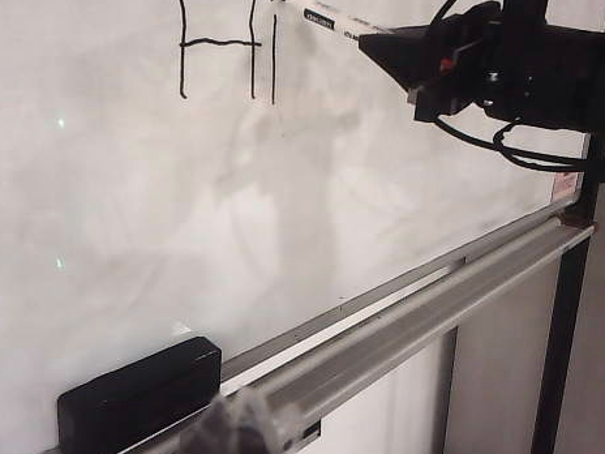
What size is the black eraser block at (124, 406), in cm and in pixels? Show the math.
Actual span ≈ 12.8 cm
Endpoints: (59, 439), (220, 358)
Span in pixels = √((220 - 59)² + (439 - 358)²) = 180 px
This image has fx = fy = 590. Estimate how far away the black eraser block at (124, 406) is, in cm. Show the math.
Depth = focal length · actual span / span in pixels = 590 · 12.8 / 180 = 42.0 cm
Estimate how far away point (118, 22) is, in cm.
36.9
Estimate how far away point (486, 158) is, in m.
0.79
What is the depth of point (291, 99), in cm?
49.6
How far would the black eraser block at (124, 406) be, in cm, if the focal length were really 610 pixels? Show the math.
Depth = focal length · actual span / span in pixels = 610 · 12.8 / 180 = 43.4 cm
